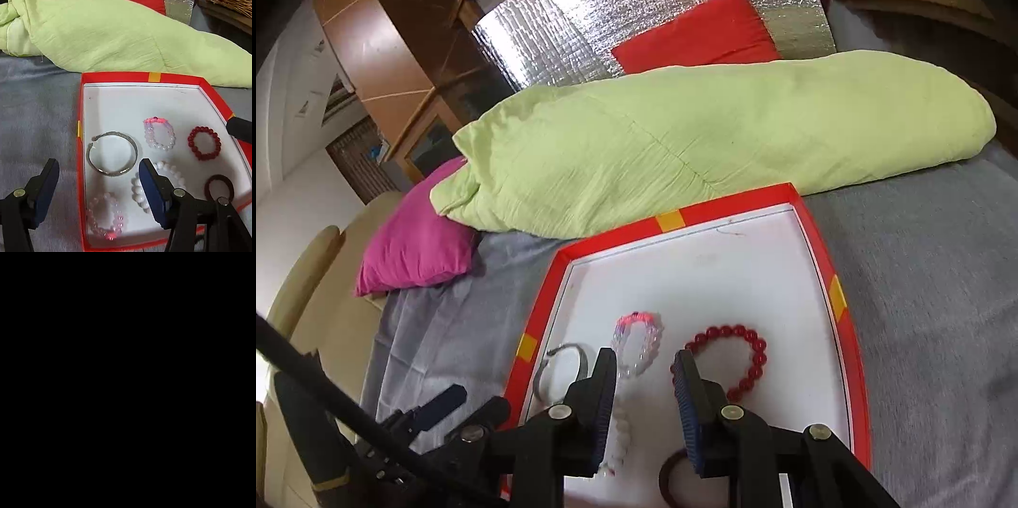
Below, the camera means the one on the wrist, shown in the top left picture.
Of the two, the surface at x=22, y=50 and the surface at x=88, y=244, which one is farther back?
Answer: the surface at x=22, y=50
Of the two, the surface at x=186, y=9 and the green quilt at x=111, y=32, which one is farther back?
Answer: the surface at x=186, y=9
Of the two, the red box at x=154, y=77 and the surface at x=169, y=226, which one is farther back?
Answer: the red box at x=154, y=77
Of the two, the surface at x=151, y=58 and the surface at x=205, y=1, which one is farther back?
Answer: the surface at x=205, y=1
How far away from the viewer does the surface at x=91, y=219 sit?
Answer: 5.7 inches
